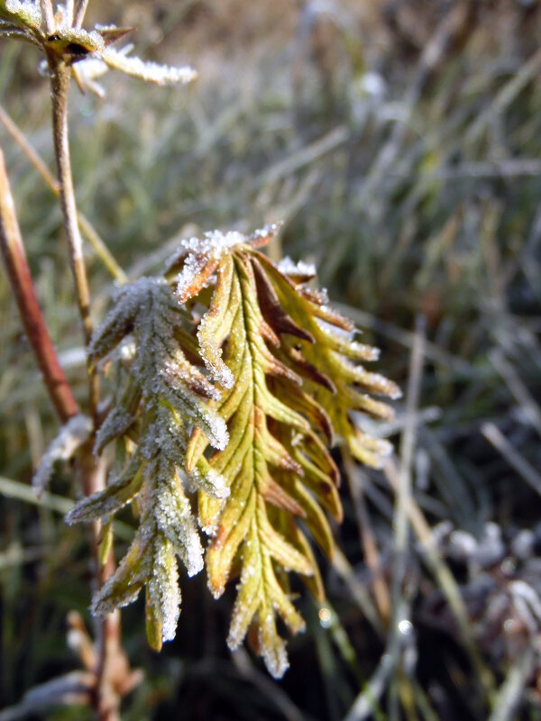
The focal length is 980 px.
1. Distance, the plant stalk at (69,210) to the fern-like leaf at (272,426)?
4.1 centimeters.
